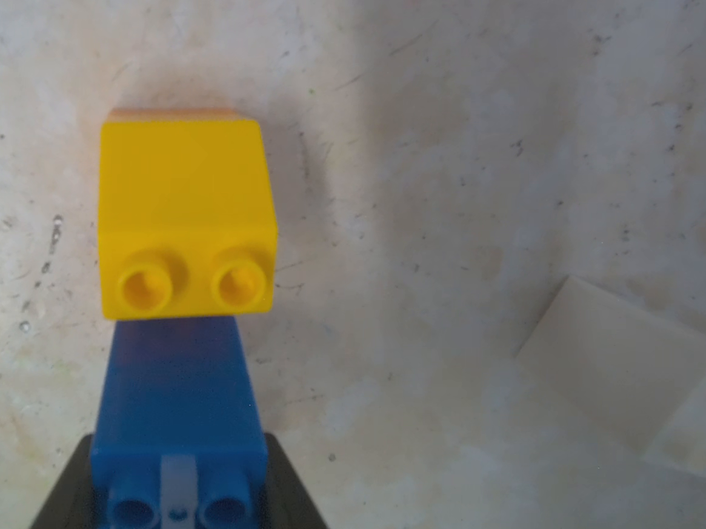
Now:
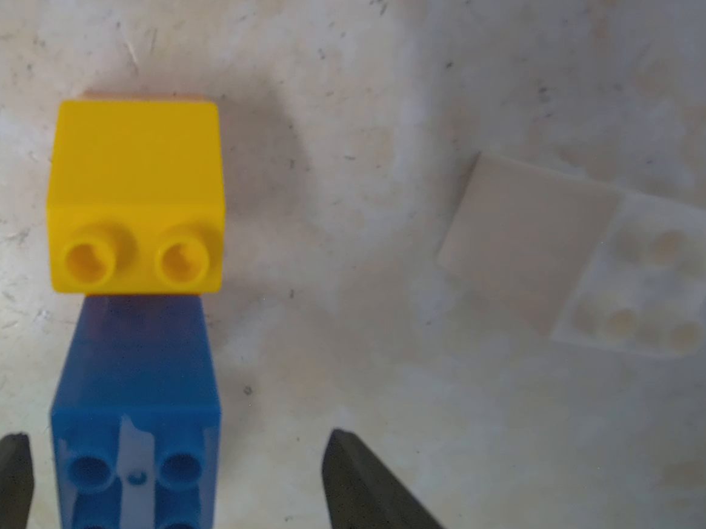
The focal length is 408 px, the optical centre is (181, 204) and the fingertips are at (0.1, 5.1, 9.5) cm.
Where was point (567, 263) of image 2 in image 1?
[664, 400]
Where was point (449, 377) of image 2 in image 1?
[501, 458]
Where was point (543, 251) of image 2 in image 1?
[637, 382]
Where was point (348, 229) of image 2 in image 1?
[449, 327]
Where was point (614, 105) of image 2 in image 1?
[676, 250]
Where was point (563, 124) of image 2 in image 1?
[635, 260]
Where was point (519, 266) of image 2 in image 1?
[611, 389]
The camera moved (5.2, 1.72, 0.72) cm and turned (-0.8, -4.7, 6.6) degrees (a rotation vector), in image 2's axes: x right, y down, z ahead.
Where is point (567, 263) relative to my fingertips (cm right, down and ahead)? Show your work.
In image 1: (664, 400)
Lens distortion: small
Corrected for the turn = (664, 400) rotated by (0.8, 4.7, -6.6) degrees = (772, 350)
Disparity in x = 772 - 567 = 205 px
Pixels from centre = 772 - 181 = 591 px
Depth = (focal length * move right - pixels from centre * move ahead) / disparity = (408 * 5.2 - 591 * 0.72) / 205 = (2121.6 - 425.52) / 205 = 1696.08 / 205 = 8.3 cm
Right of the camera = (x - centre x) * depth / focal length = (567 - 181) * 8.3 / 408 = 7.9 cm
Down from the camera = (y - centre y) * depth / focal length = (263 - 204) * 8.3 / 408 = 1.2 cm
From the fingertips = (right, down, depth) - fingertips = (7.9, 1.2, 8.3) - (0.1, 5.1, 9.5) = (7.8, -3.9, -1.2) cm
If I closed now, would that point be between the fingertips? no
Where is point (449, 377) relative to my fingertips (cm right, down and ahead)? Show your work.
In image 1: (501, 458)
Lens distortion: small
Corrected for the turn = (501, 458) rotated by (0.8, 4.7, -6.6) degrees = (585, 426)
Disparity in x = 585 - 449 = 136 px
Pixels from centre = 585 - 181 = 404 px
Depth = (focal length * move right - pixels from centre * move ahead) / disparity = (408 * 5.2 - 404 * 0.72) / 136 = (2121.6 - 290.88) / 136 = 1830.72 / 136 = 13.5 cm
Right of the camera: about 8.9 cm
Down from the camera: about 5.3 cm
From the fingertips = (right, down, depth) - fingertips = (8.9, 5.3, 13.5) - (0.1, 5.1, 9.5) = (8.8, 0.2, 4.0) cm
If I closed now, would that point be between the fingertips? no
